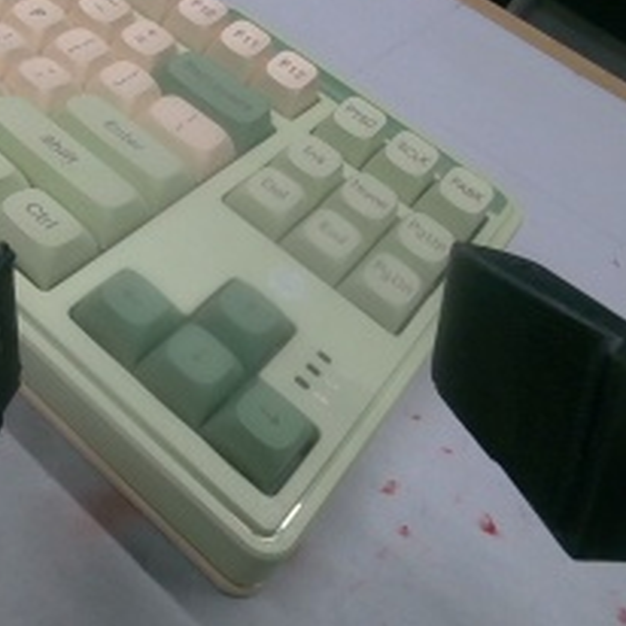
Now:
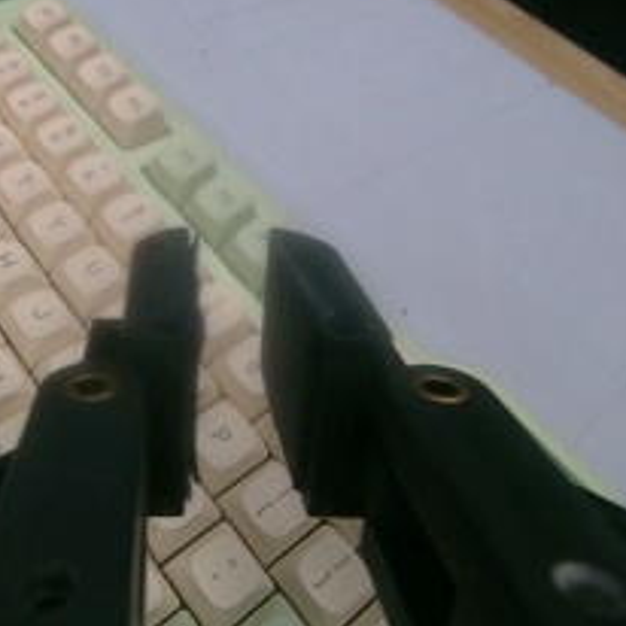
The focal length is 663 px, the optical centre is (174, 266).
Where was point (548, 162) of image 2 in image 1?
out of view
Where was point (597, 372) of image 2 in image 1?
[337, 63]
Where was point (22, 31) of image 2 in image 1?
out of view
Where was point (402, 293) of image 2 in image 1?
hidden
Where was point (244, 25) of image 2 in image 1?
out of view
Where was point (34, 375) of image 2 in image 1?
out of view
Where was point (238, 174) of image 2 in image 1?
out of view
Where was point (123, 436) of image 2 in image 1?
on the gripper
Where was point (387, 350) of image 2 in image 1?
on the gripper
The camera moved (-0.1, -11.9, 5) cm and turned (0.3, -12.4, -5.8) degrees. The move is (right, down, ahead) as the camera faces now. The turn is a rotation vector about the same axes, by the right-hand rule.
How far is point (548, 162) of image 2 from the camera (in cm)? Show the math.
Match in image 1: out of view, so can't triangulate
Depth by eye ~ 30.7 cm
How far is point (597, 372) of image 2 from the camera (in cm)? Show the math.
Match in image 1: (337, 63)
Lens distortion: small
With the camera's turn undone = (337, 63) rotated by (-0.3, 12.4, 5.8) degrees = (522, 76)
Parallax in y = 76 - 372 = -296 px
Pixels from centre = 76 - 266 = -190 px
Depth = (focal length * move down - pixels from centre * move ahead) / parallax = (663 * (-11.9) - (-190) * 5) / (-296) = (-7889.7 - (-950)) / (-296) = -6939.7 / (-296) = 23.4 cm
